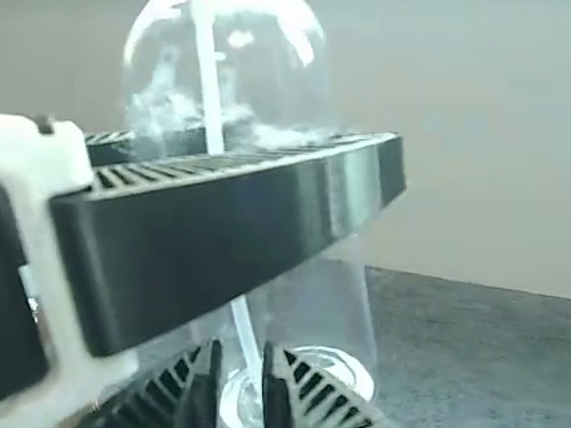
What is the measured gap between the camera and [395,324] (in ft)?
1.328

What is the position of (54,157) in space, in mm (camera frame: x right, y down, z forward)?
(-30, -7, 77)

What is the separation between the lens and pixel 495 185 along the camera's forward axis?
16.89 inches

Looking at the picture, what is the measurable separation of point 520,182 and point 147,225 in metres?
0.386

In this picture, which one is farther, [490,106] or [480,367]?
[490,106]

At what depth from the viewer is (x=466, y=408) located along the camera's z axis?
0.323 meters

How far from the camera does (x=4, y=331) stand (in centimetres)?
7.9

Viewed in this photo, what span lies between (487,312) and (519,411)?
0.339 ft

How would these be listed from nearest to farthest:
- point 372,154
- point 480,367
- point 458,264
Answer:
point 372,154 → point 480,367 → point 458,264

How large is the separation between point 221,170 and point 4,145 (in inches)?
1.13

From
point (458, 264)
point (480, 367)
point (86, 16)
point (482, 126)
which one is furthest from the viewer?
point (86, 16)

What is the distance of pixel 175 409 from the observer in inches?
4.13

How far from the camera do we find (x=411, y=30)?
0.417 meters

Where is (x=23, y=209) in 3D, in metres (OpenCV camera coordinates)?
(-0.034, -0.001, 0.077)

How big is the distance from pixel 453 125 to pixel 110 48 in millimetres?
300

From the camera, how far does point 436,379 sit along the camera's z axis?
0.349 metres

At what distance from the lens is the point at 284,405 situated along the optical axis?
0.114 meters

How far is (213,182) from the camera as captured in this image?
0.083 metres

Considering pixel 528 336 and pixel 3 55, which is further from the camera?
pixel 3 55

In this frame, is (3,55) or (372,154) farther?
(3,55)

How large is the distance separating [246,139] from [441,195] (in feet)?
1.149

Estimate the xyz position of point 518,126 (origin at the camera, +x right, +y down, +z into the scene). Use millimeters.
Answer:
(154, -58, 410)

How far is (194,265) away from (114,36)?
48.8 centimetres
